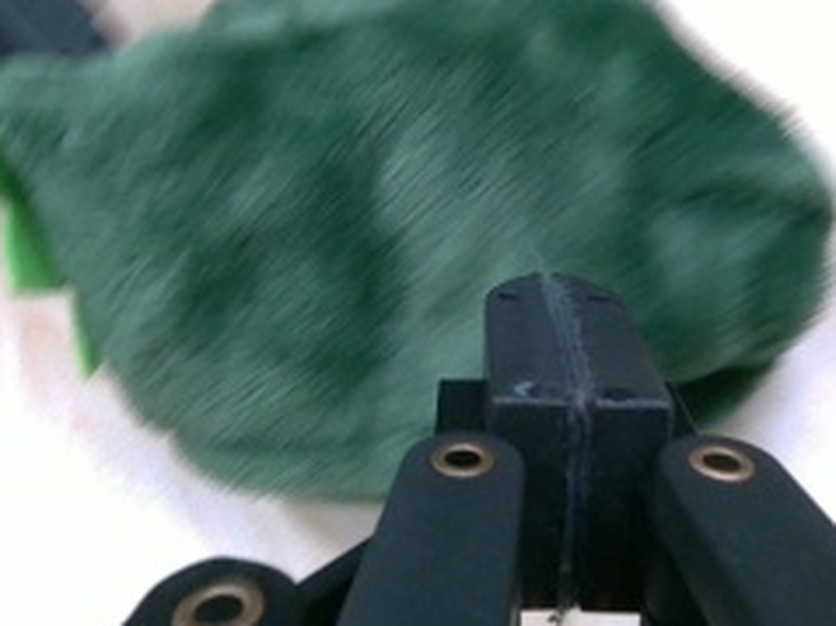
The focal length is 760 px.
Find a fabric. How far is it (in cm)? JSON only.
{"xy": [431, 124], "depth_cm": 13.2}
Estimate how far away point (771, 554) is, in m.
0.057
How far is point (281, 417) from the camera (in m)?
0.124
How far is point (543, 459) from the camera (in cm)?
7.5
